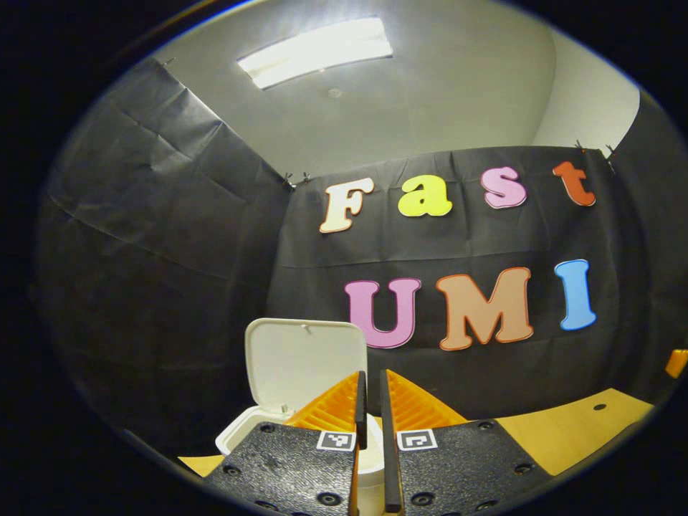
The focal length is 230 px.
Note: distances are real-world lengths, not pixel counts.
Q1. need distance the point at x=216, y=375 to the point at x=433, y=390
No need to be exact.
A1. About 0.81 metres.

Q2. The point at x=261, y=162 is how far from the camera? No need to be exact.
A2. About 0.95 metres.

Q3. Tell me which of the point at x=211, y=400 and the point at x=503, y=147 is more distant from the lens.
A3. The point at x=503, y=147.

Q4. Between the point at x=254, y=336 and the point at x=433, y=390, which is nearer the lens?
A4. The point at x=254, y=336.

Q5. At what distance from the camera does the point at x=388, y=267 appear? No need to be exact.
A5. About 0.87 metres.

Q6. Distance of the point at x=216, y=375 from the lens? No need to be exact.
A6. About 0.63 metres.

